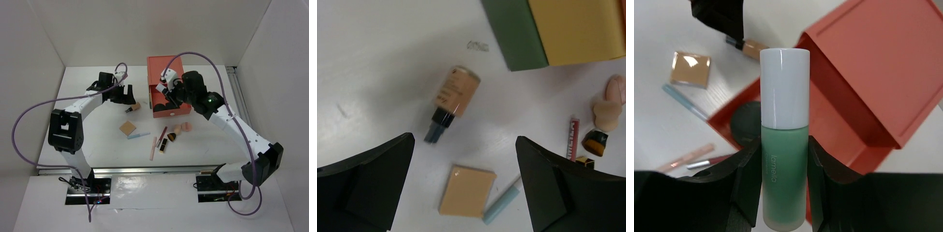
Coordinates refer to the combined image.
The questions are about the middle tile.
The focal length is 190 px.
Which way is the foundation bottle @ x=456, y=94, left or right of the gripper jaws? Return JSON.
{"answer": "left"}

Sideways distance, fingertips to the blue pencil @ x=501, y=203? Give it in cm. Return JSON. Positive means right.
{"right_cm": 5}

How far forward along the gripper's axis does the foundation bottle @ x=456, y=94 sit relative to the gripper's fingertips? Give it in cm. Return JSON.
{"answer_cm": 7}

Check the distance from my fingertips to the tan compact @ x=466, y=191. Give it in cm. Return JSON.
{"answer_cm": 13}

